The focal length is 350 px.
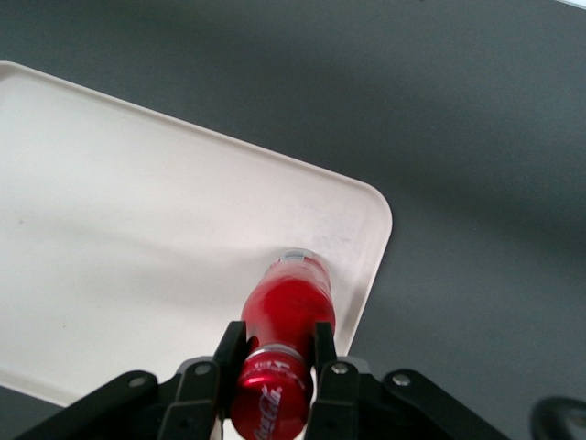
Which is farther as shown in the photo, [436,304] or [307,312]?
[436,304]

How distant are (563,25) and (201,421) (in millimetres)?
399

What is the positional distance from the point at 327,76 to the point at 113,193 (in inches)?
8.31

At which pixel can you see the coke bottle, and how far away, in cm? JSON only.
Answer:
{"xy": [285, 320], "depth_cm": 15.2}

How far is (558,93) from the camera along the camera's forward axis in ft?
1.000

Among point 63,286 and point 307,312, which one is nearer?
point 307,312

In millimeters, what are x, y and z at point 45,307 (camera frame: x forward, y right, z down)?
(308, -222, 77)

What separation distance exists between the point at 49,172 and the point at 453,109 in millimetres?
356

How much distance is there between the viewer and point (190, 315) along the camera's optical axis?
30.9 cm

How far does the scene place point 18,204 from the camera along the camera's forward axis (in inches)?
12.02

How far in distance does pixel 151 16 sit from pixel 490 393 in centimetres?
44.5

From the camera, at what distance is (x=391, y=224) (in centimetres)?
30.5

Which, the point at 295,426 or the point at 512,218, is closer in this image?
the point at 295,426

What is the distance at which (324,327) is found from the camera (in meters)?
0.140

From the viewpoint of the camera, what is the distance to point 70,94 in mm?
302

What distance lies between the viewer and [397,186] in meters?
0.307

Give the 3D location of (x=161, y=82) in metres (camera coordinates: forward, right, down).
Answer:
(0.303, -0.117, -0.119)

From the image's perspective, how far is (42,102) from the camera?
0.302 metres
